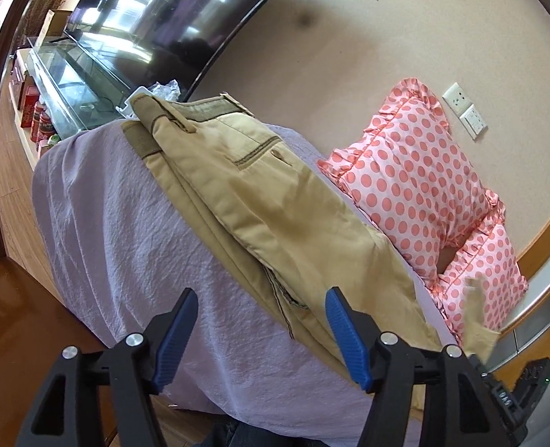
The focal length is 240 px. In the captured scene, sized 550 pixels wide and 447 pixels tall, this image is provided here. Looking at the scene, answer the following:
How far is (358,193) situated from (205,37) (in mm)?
600

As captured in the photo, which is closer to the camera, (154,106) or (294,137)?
(154,106)

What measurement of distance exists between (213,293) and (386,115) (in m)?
0.662

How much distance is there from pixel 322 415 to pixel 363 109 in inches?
28.47

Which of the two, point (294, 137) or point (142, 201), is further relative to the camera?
point (294, 137)

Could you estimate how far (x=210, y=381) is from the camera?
246mm

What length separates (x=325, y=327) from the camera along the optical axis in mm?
136

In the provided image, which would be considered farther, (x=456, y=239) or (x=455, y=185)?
(x=456, y=239)

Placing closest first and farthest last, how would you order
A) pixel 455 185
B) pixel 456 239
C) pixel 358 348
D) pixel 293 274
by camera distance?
pixel 358 348, pixel 293 274, pixel 455 185, pixel 456 239

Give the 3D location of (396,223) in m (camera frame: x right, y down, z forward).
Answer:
(0.284, -0.002, 0.509)

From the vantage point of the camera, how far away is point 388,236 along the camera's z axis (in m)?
0.522

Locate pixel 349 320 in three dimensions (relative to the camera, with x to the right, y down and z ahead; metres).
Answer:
(0.031, 0.038, 0.088)

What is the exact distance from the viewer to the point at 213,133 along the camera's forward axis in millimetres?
192

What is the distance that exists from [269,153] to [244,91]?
2.039ft

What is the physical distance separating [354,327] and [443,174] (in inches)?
24.73

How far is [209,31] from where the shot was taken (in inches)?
19.67

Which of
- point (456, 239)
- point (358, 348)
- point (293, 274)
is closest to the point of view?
point (358, 348)

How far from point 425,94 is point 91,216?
804mm

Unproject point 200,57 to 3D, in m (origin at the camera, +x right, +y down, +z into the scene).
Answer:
(-0.203, -0.476, 0.541)

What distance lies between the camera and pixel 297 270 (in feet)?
0.464

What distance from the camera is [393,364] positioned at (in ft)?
0.196

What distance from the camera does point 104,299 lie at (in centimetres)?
18.7

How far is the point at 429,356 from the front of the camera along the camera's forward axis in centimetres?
6.6
